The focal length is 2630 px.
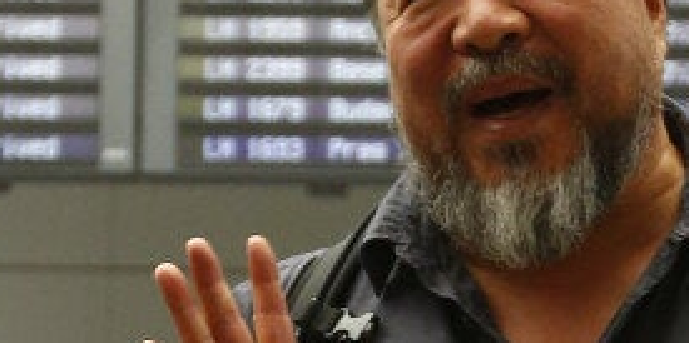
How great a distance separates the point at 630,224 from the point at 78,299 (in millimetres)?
4034

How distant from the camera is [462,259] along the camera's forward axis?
2636mm

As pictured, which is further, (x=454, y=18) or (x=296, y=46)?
(x=296, y=46)

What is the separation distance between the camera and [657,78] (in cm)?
264

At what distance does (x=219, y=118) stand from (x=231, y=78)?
11 centimetres

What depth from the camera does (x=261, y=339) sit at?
226 centimetres

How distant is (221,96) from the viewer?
6.70 metres

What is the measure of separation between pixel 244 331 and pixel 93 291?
4.33 m

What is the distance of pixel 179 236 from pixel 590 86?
4.09m

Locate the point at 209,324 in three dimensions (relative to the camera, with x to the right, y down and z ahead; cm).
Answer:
(-11, 13, 223)

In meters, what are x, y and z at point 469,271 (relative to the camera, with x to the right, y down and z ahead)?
(0.12, 0.10, 2.63)

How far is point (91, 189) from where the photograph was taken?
6.60 metres

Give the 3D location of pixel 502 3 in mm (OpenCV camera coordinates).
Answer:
(149, -159, 2488)

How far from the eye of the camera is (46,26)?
6736 millimetres

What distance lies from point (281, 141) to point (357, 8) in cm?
39

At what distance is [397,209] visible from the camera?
2672mm

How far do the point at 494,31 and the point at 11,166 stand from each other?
431cm

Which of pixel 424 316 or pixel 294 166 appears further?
pixel 294 166

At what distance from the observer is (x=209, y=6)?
6.71 meters

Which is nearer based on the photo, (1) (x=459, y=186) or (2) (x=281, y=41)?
(1) (x=459, y=186)

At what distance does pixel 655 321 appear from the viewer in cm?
250
